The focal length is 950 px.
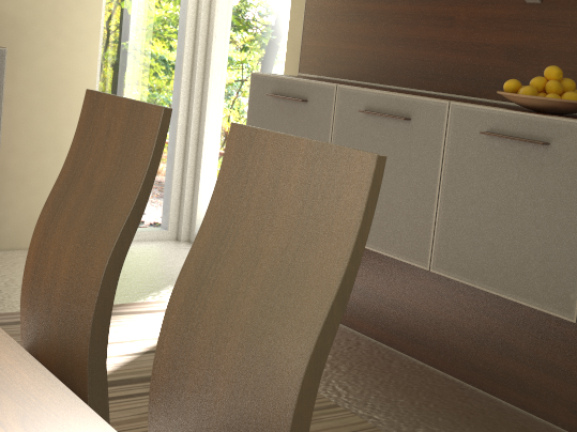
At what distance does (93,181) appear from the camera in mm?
1861

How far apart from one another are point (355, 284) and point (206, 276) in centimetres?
259

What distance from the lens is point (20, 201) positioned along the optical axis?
4875 mm

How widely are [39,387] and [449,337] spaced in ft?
9.03

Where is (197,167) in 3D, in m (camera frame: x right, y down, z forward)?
(-0.51, -0.28, 5.42)

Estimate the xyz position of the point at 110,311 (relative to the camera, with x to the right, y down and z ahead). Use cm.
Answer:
(-31, 17, 173)

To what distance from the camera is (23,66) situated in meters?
4.74

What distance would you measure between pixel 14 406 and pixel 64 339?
0.92 m

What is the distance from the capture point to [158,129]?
5.60 ft

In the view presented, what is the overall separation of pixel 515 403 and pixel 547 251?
2.59ft

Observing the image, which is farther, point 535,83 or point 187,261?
point 535,83

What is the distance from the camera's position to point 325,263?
4.20ft

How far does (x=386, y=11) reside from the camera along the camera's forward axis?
3819 millimetres

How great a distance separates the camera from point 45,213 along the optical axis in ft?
6.47

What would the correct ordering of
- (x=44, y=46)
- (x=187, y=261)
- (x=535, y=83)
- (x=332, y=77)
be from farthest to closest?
(x=44, y=46), (x=332, y=77), (x=535, y=83), (x=187, y=261)

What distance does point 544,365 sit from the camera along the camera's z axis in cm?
318

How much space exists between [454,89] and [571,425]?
1269 millimetres

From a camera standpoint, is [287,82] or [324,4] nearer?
[287,82]

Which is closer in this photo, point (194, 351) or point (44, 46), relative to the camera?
point (194, 351)

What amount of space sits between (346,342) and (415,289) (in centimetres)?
38

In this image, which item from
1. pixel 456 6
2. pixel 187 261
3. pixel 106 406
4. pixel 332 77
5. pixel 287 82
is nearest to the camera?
pixel 187 261

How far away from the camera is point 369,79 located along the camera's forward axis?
3.92 metres

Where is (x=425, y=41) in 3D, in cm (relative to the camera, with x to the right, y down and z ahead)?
(53, -68, 363)
